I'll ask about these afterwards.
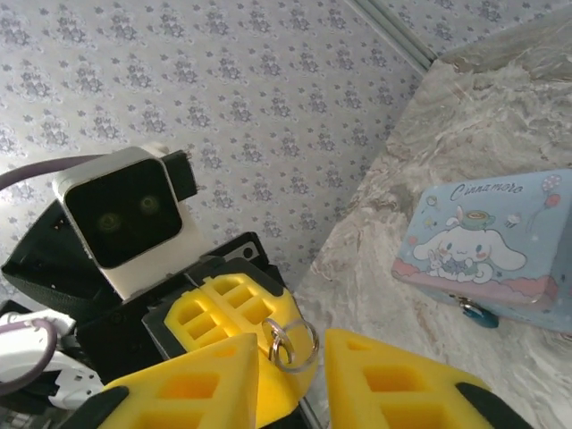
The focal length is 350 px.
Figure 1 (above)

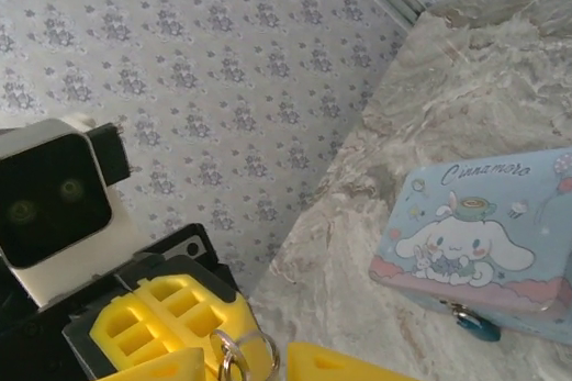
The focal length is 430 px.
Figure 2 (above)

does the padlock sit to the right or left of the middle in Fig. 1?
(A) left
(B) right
B
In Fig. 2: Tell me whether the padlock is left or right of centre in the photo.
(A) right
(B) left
A
